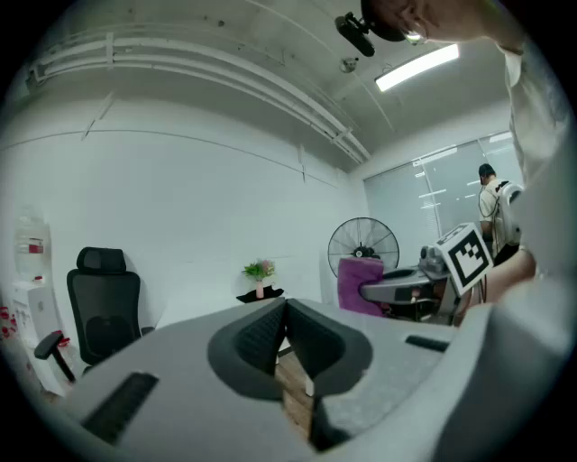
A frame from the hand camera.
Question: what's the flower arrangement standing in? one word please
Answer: vase

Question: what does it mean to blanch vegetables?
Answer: boil briefly, then cool in ice water

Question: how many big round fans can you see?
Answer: there is one big round fan.

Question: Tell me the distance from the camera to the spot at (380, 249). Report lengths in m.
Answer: 1.25 m

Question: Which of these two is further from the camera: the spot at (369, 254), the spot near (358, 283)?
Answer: the spot at (369, 254)

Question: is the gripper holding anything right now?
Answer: no, it doesn't look like the gripper is holding anything.

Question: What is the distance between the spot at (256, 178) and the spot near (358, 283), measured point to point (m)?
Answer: 1.37 m

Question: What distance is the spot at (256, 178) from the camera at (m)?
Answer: 1.32 m

